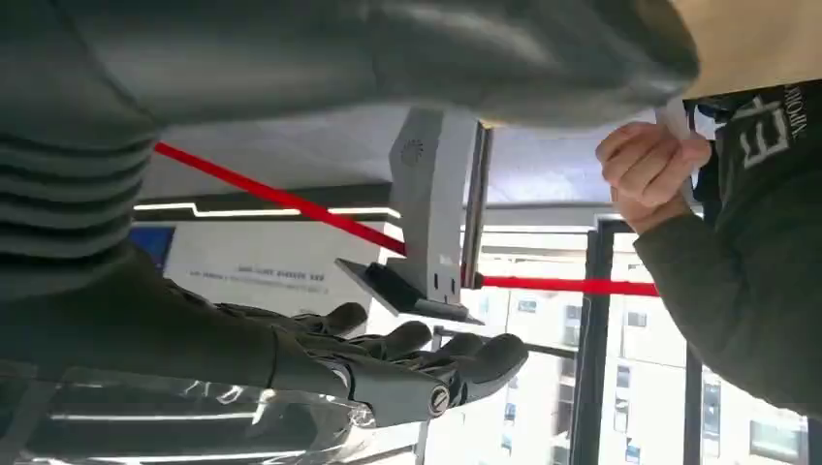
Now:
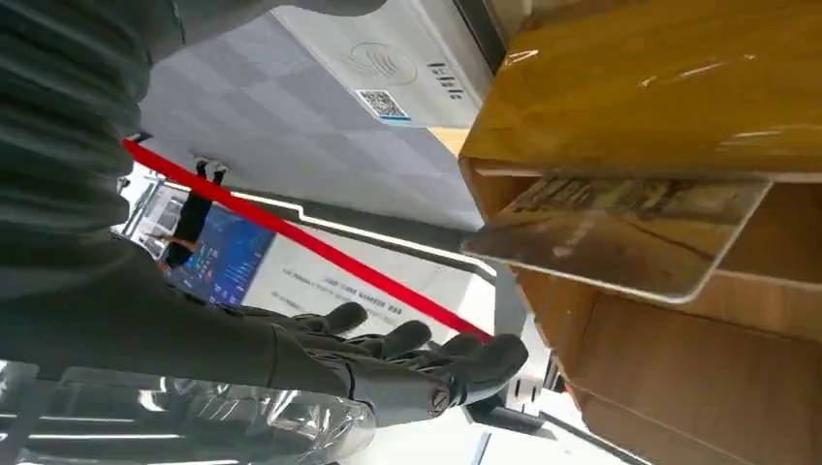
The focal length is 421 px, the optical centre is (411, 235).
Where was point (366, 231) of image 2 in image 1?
[270, 209]
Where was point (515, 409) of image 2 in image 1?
[437, 300]
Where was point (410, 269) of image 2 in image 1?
[323, 235]
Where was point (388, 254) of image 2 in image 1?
[297, 226]
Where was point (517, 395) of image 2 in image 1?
[436, 288]
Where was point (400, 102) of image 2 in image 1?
out of view
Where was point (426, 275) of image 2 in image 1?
[340, 236]
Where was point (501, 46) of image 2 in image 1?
out of view
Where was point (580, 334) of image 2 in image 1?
out of view
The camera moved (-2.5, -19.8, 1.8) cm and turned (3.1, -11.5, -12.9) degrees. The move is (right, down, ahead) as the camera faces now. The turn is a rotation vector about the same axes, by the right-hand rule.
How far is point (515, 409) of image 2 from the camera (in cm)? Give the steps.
Match in image 1: (437, 300)
Lens distortion: small
Corrected for the turn = (437, 300) rotated by (-3.1, 11.5, 12.9) degrees = (505, 340)
Parallax in y = 340 - 409 = -69 px
Pixels from centre = 340 - 235 = 105 px
Depth = (focal length * move down - pixels from centre * move ahead) / parallax = (421 * (-19.8) - 105 * 1.8) / (-69) = (-8335.8 - 189) / (-69) = -8524.8 / (-69) = 123.5 cm
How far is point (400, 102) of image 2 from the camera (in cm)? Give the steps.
Match in image 1: out of view, so can't triangulate
Estimated depth ≈ 20.9 cm
